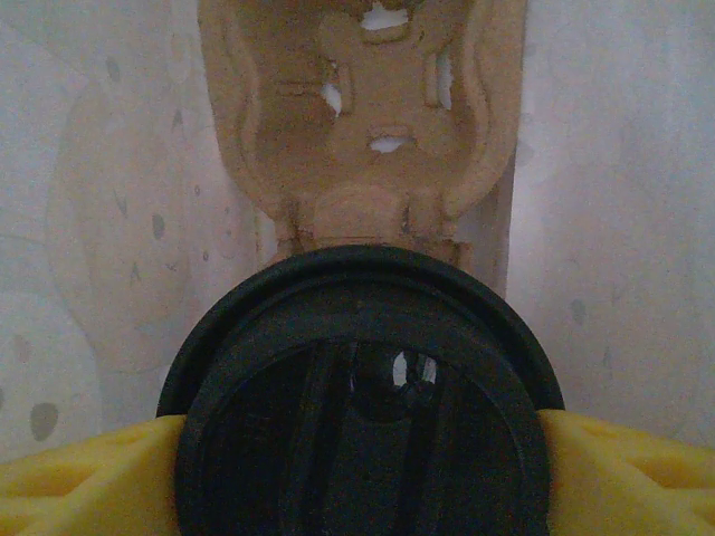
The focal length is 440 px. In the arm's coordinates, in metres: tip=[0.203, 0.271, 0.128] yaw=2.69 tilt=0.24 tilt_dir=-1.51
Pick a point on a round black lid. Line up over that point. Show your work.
Round black lid: at (363, 370)
Going straight down, the gripper lands at: (363, 433)
Gap right in the image: about 0.001 m
Gap up in the image: about 0.017 m
Image right, in the arm's axes = (cos(yaw), sin(yaw)) = (cos(2.69), sin(2.69)) = (-0.900, 0.436)
Image up, in the arm's axes = (-sin(yaw), cos(yaw)) = (-0.436, -0.900)
Move = gap right * image right + gap up * image up = 0.001 * (-0.900, 0.436) + 0.017 * (-0.436, -0.900) = (-0.008, -0.015) m
Target = tip + move = (0.203, 0.271) + (-0.008, -0.015) = (0.195, 0.256) m
Length of the move = sqrt((-0.008)^2 + (-0.015)^2) = 0.017 m
Lined up to begin with (within 0.02 m)? 0.017 < 0.02, so yes
